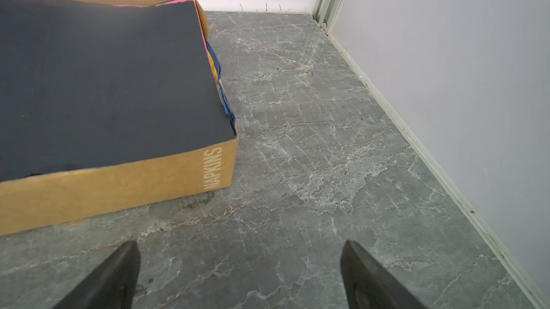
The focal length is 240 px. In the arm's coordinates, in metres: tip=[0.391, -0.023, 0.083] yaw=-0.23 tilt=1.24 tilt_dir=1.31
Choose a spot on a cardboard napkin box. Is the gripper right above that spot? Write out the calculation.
Cardboard napkin box: at (63, 202)
Spot straight below the gripper: (228, 295)
Gap right in the image: about -0.102 m
Gap up in the image: about 0.038 m
Image right, in the arm's axes = (cos(yaw), sin(yaw)) = (cos(-0.23), sin(-0.23)) = (0.974, -0.228)
Image up, in the arm's axes = (-sin(yaw), cos(yaw)) = (0.228, 0.974)
Move = gap right * image right + gap up * image up = -0.102 * (0.974, -0.228) + 0.038 * (0.228, 0.974) = (-0.091, 0.060) m
Goal = tip + move = (0.391, -0.023) + (-0.091, 0.060) = (0.300, 0.037) m
Length of the move = sqrt((-0.091)^2 + 0.060^2) = 0.109 m
Lined up (within 0.02 m)? 0.109 >= 0.02, so no
